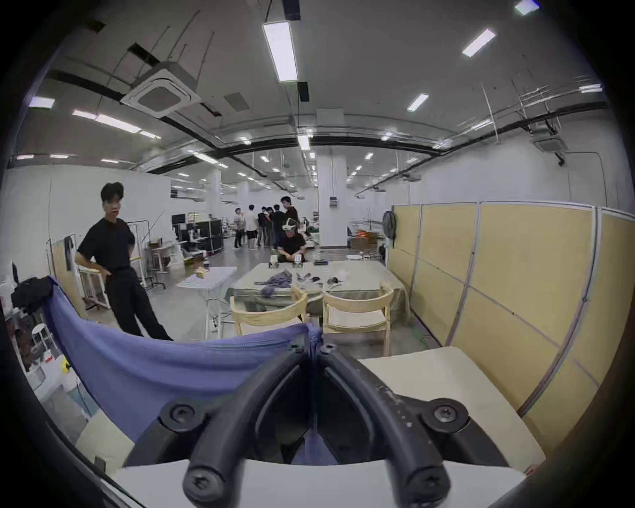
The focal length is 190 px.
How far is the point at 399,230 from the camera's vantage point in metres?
2.728

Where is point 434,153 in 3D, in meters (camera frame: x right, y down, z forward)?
(4.284, -3.707, 5.365)

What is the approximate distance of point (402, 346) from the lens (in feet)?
5.371

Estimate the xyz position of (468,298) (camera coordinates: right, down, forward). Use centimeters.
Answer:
(121.9, 35.8, 117.3)

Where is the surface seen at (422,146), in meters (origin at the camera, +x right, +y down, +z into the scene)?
(3.718, -3.866, 5.275)

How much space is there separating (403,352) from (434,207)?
5.023 feet

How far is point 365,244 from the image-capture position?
6.430 m

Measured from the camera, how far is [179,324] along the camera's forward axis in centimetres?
204.2

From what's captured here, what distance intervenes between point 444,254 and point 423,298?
61.8cm

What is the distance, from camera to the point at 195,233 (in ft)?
17.954

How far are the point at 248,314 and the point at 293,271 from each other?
1.451 metres

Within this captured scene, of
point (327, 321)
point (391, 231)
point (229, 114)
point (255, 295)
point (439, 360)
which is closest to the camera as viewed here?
point (439, 360)

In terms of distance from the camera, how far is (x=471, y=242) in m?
1.168

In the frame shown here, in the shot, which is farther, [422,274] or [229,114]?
[229,114]

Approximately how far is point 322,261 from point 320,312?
1094 mm

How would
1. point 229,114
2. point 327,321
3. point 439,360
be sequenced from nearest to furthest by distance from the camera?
point 439,360
point 327,321
point 229,114

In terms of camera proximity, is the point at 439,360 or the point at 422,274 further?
the point at 422,274

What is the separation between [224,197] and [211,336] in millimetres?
6935

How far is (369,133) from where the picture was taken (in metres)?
5.743

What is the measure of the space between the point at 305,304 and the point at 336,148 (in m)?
6.343

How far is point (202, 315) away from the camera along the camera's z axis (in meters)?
2.363

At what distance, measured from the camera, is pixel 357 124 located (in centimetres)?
595.1

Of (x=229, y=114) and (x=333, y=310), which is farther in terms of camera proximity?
(x=229, y=114)
